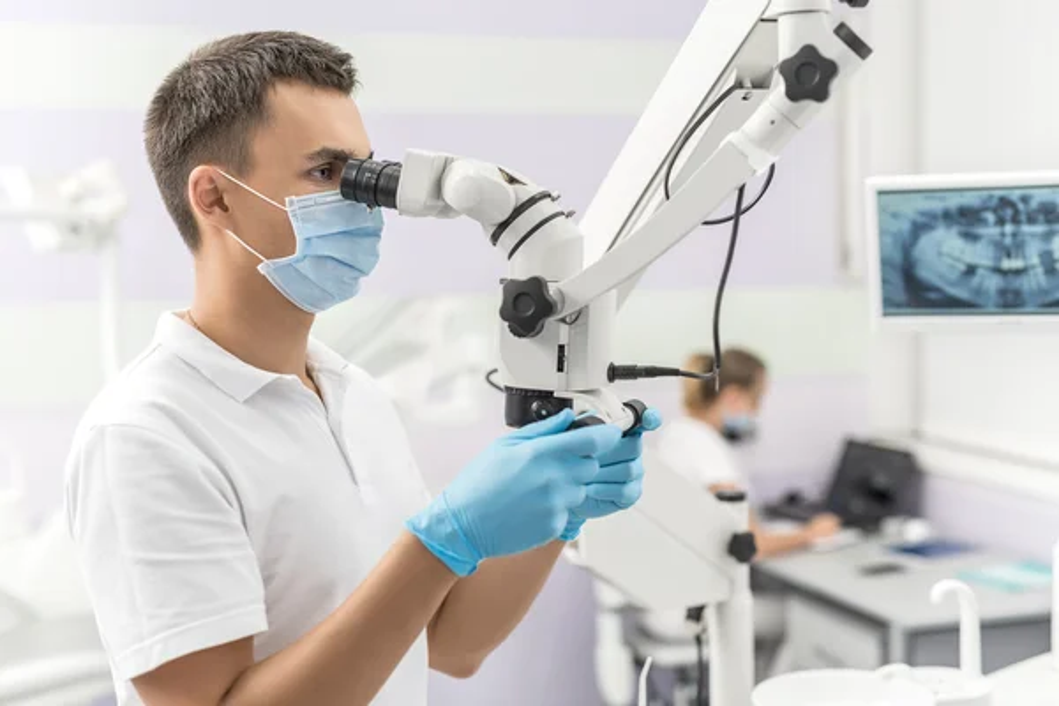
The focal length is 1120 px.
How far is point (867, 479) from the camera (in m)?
3.350
